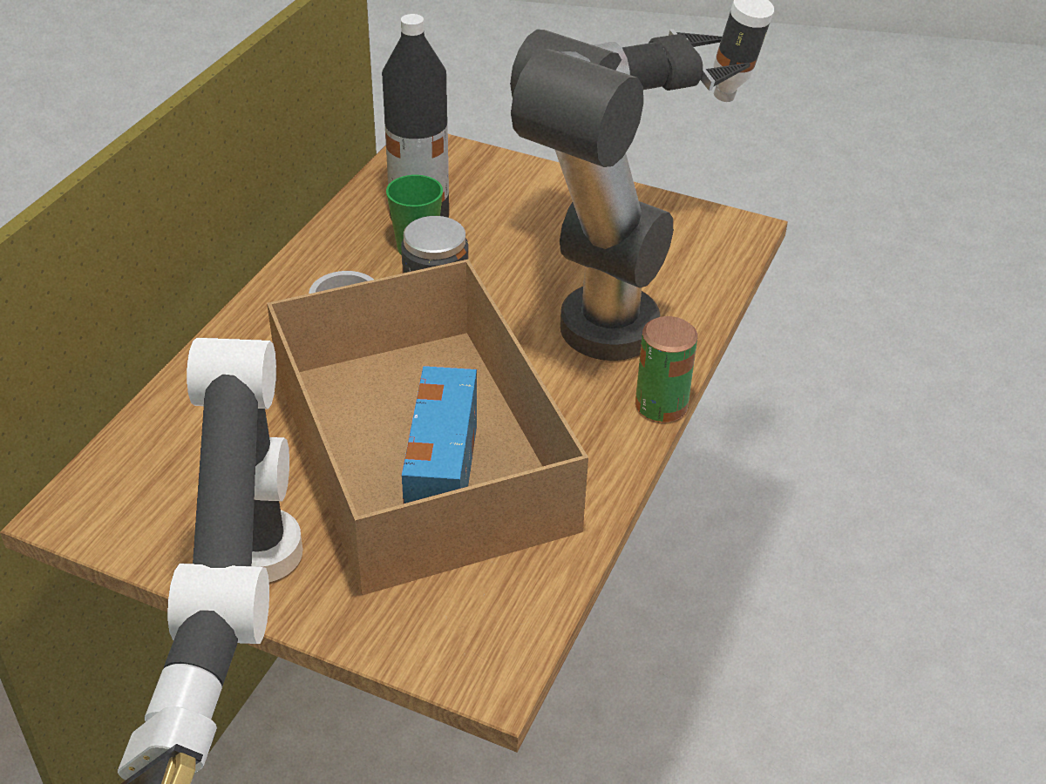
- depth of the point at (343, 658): 1.38 m.
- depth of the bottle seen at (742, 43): 1.75 m.
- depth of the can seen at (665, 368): 1.59 m.
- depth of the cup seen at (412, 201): 1.89 m.
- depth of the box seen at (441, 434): 1.49 m.
